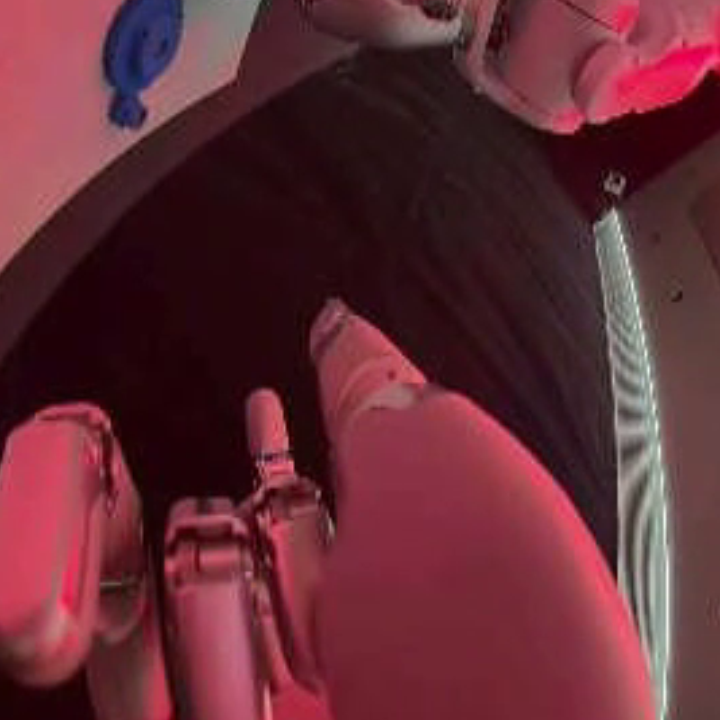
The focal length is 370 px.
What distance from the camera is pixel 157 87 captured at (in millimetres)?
235

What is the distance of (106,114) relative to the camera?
7.79 inches

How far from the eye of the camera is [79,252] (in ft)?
0.854

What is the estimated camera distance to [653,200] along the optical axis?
6.788 ft

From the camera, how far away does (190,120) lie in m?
0.326

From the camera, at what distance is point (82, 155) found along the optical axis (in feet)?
0.643
